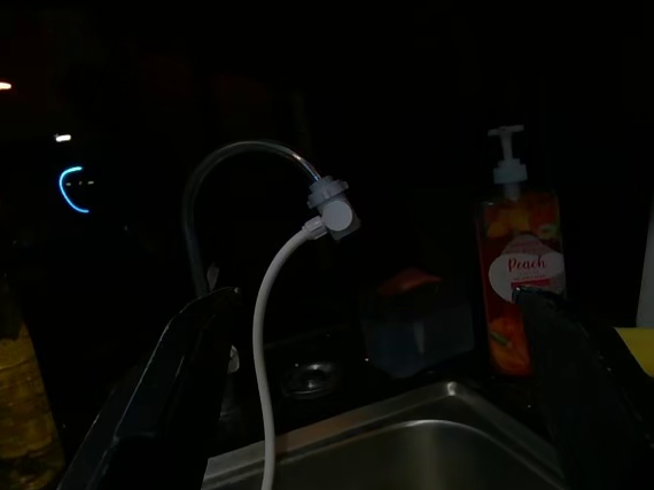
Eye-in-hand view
Looking at the point at x=405, y=432 and the point at x=581, y=437, the camera sits closer to the point at x=581, y=437.
Between the point at x=500, y=370 and the point at x=619, y=427, the one more in the foreground is the point at x=619, y=427.
The camera is separated from the tap at x=188, y=210 by 0.475 m.
The point at x=458, y=378 is at a depth of 0.544 m.
As the crow flies, the tap at x=188, y=210 to the point at x=581, y=437 is 0.444 m.
